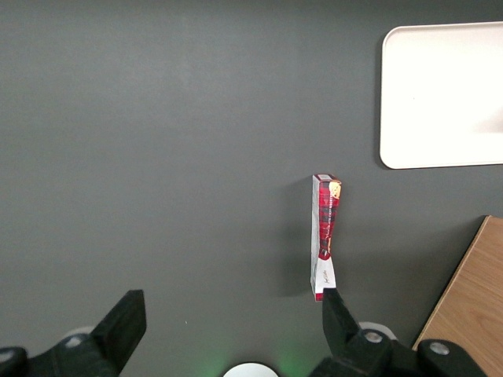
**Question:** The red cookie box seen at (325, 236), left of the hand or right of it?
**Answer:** Right.

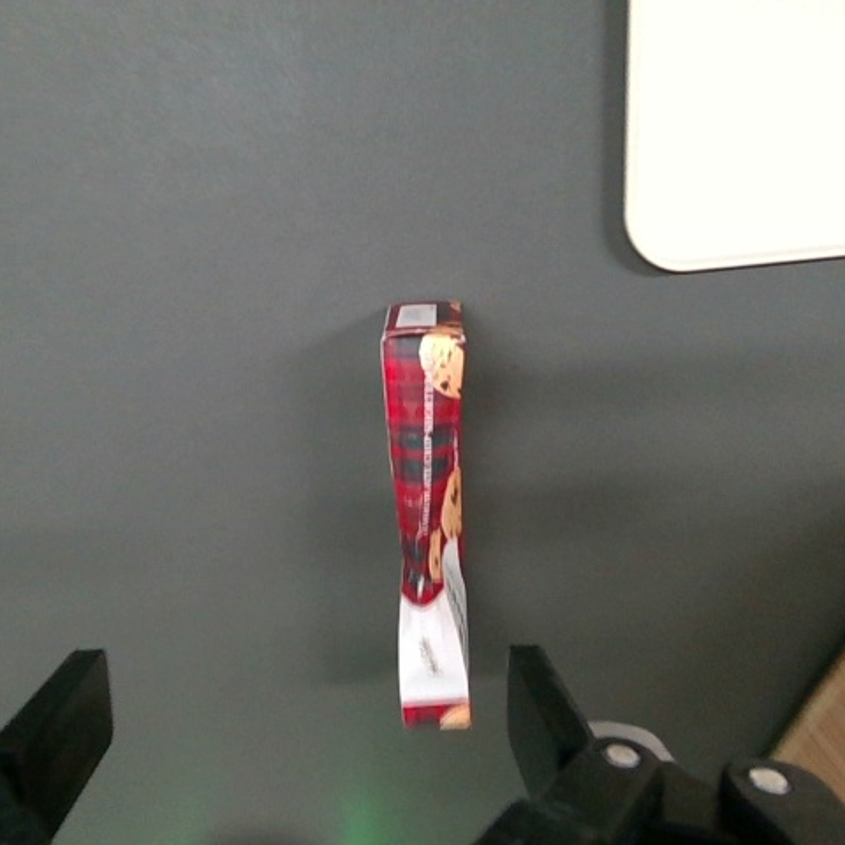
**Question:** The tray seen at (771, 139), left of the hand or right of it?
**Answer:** Right.

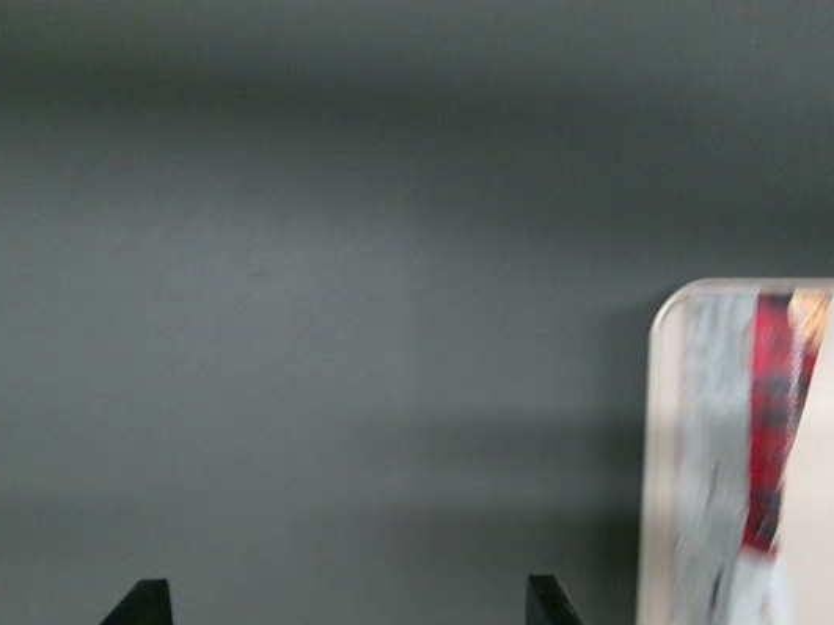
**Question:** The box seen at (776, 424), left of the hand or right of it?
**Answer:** Right.

